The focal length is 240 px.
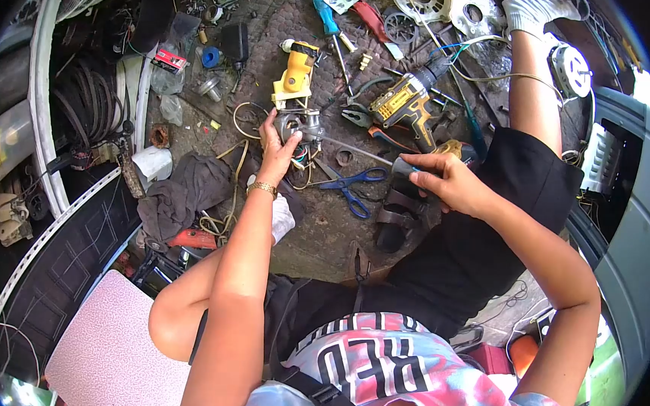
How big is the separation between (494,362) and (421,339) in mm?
1174

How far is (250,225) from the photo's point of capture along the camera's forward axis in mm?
362

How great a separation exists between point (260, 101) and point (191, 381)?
21.24 inches

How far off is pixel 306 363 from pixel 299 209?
0.418m

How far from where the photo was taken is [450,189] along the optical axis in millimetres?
262

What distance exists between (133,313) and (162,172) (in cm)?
48.3

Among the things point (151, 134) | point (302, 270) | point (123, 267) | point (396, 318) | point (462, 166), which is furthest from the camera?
point (123, 267)

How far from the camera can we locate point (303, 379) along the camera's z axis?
19.4cm

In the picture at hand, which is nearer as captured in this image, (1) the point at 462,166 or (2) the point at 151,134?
(1) the point at 462,166

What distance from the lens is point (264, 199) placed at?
396mm

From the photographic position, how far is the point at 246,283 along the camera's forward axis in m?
0.306

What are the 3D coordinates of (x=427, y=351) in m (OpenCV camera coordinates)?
(0.113, 0.159, 0.199)

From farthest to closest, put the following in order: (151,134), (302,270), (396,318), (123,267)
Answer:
1. (123,267)
2. (302,270)
3. (151,134)
4. (396,318)

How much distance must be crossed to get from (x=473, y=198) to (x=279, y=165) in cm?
32.5

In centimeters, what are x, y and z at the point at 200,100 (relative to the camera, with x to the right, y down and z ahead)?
(-32.5, -27.6, 51.2)

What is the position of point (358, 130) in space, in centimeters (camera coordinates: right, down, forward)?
(7.4, -16.2, 50.1)

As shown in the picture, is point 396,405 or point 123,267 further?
point 123,267

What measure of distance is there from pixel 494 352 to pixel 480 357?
4.81 inches

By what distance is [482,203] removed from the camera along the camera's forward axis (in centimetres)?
23.8

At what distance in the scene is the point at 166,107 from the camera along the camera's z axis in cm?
51.5

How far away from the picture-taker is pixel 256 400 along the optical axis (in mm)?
152

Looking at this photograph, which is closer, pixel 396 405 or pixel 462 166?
pixel 396 405

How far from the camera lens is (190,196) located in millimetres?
594
